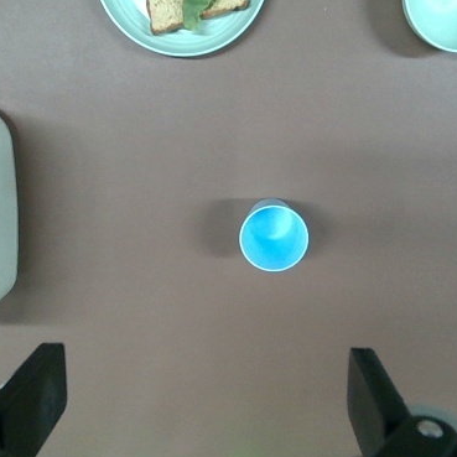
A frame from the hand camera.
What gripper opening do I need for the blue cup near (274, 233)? approx. 3.4 inches
